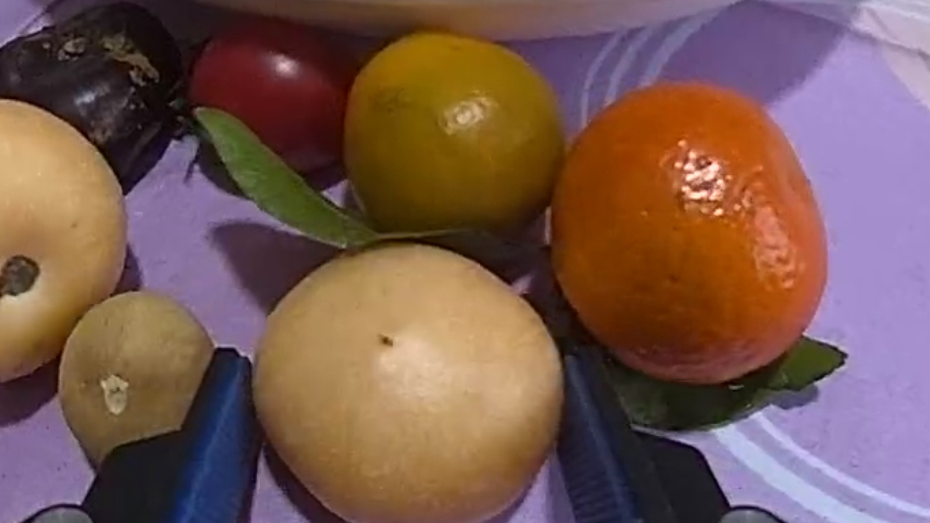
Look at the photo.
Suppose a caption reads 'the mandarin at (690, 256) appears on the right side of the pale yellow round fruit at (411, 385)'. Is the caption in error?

no

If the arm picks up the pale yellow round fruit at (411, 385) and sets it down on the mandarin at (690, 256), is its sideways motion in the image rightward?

yes

